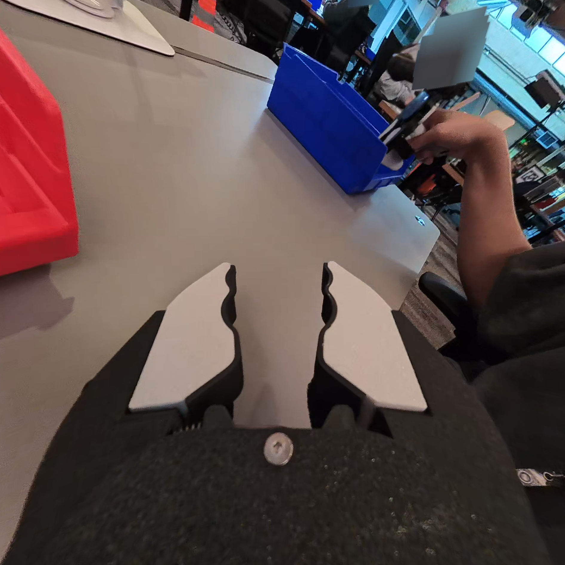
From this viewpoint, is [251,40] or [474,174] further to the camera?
[251,40]

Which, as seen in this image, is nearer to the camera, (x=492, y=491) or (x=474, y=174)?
(x=492, y=491)

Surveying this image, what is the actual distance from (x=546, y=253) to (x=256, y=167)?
0.408 metres

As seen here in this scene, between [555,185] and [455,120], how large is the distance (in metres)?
3.605

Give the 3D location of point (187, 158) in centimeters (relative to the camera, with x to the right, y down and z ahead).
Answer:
(-11.3, -14.6, 28.2)

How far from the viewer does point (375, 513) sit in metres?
0.041

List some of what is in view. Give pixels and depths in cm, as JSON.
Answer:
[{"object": "table", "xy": [181, 182], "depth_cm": 25.6}]

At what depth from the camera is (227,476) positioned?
45 mm

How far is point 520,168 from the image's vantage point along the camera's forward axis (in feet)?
13.647

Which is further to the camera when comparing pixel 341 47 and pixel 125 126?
pixel 341 47

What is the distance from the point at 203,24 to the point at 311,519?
2.274 meters

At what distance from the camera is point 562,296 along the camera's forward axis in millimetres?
283

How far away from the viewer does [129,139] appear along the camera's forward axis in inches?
9.88

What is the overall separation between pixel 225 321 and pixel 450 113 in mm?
529

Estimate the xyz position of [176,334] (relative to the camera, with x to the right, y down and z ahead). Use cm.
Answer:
(-3.6, 1.8, 8.1)

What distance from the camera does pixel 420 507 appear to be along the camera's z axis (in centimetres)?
4.2

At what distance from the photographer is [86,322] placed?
0.146 m

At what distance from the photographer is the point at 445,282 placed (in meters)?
0.452
